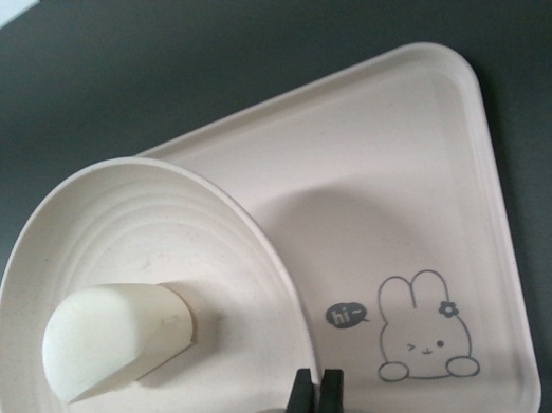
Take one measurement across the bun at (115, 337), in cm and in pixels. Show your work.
Actual size ≈ 4.2 cm
Edges: (99, 285), (130, 382)
Apparent size = √((130 - 99)² + (382 - 285)²) = 102 px
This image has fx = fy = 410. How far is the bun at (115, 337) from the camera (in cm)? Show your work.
Depth = focal length · actual size / apparent size = 410 · 4.2 / 102 = 16.9 cm
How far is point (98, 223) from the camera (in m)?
0.192
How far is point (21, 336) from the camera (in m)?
0.203
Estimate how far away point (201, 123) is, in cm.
28.9
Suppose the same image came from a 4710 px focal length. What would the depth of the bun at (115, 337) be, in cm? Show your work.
Depth = focal length · actual size / apparent size = 4710 · 4.2 / 102 = 193.9 cm
